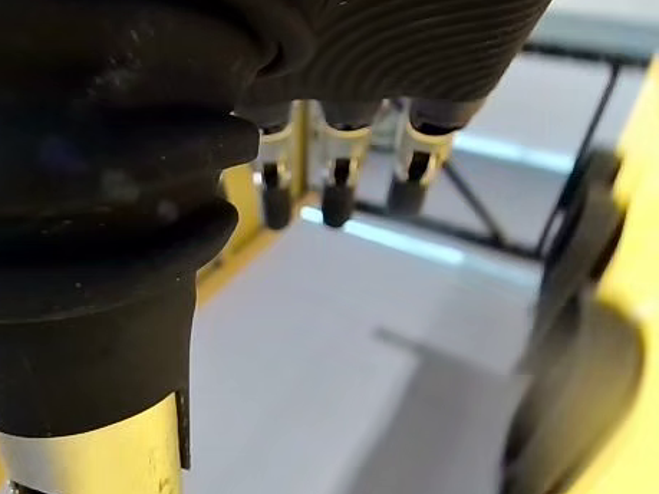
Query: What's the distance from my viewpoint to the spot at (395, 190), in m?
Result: About 0.178 m
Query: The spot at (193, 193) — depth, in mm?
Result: About 60 mm
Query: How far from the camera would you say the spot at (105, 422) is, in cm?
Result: About 6.1 cm
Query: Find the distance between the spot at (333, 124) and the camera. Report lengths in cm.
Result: About 14.3 cm
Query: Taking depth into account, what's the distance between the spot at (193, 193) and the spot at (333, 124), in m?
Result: About 0.091 m
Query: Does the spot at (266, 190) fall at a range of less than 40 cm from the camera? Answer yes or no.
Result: Yes
